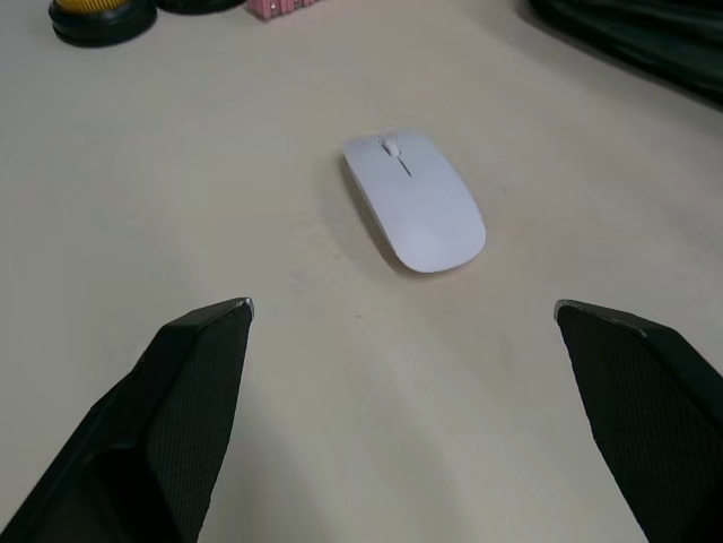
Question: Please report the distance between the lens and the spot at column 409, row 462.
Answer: 16.8 cm

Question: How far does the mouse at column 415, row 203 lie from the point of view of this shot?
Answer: 24.8 cm

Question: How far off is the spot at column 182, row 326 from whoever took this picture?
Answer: 7.5 cm

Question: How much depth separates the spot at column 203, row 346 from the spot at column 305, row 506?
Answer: 8.0 cm

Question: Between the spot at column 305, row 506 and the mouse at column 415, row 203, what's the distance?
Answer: 15.9 cm

